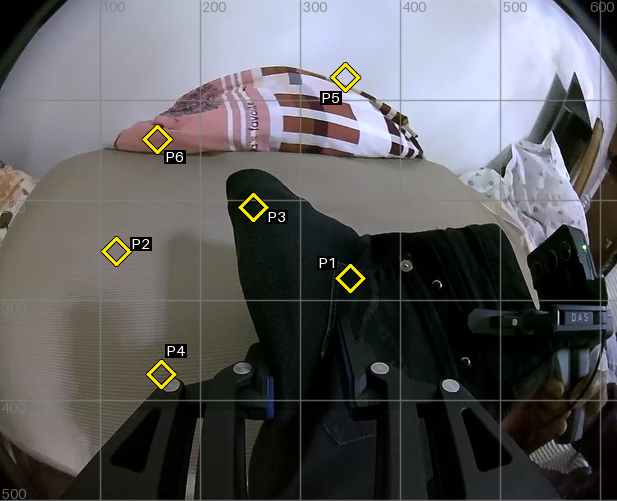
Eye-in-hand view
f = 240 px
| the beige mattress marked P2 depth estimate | 223 millimeters |
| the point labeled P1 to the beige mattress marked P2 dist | 276 millimeters |
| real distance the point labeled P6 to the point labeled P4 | 400 millimeters |
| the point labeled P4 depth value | 163 millimeters |
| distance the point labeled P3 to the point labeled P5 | 589 millimeters |
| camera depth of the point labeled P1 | 149 millimeters |
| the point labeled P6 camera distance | 335 millimeters |
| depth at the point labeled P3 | 128 millimeters |
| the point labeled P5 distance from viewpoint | 482 millimeters |
